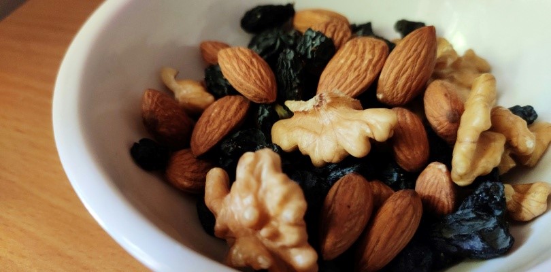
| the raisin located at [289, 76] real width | 7mm. |
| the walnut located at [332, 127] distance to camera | 158mm. |
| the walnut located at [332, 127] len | 30mm. |
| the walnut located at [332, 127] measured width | 17mm. |
